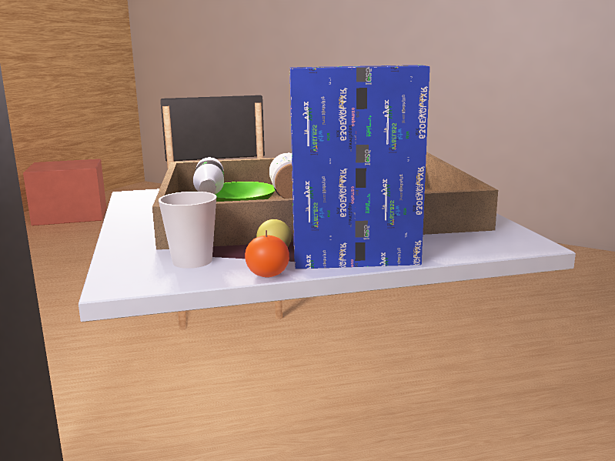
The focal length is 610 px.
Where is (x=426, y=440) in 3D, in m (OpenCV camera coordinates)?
(0.331, 0.584, 1.698)

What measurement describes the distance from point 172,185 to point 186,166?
0.135 m

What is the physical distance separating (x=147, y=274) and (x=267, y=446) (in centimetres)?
93.6

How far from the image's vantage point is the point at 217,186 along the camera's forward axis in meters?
1.172

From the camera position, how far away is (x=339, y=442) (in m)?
1.698

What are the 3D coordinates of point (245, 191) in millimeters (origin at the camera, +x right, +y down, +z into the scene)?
(-136, -87, 1349)

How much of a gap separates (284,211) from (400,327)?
1.445 m

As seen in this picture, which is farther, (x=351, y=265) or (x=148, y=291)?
(x=351, y=265)

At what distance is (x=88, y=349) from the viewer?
7.334ft

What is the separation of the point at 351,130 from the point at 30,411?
96.5cm

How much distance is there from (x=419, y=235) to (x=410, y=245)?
2.1 centimetres

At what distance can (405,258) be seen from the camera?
93.6 cm

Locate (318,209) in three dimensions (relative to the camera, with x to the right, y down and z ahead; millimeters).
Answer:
(16, -31, 906)

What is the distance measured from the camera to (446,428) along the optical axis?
1751 millimetres

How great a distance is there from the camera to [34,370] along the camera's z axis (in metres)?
1.391

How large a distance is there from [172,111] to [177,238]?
170.5 centimetres

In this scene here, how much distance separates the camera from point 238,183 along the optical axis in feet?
4.451

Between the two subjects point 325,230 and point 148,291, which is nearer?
point 148,291

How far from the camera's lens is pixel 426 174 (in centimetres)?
142.8

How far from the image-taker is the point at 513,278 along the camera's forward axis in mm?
2826

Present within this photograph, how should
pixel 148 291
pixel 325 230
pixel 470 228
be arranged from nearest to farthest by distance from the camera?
pixel 148 291, pixel 325 230, pixel 470 228

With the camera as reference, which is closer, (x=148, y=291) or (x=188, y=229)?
(x=148, y=291)

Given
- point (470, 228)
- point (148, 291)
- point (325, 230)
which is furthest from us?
point (470, 228)
